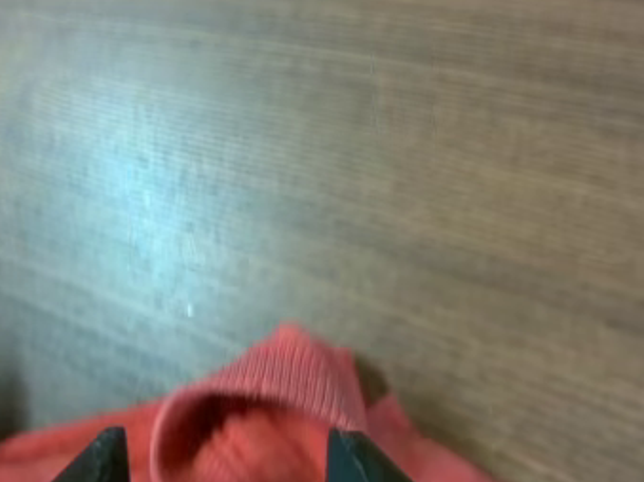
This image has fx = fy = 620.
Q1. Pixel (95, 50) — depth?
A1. 0.22 m

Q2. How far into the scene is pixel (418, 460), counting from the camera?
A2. 0.16 m

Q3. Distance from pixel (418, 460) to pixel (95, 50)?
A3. 0.18 m

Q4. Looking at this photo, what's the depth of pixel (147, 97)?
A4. 0.21 m

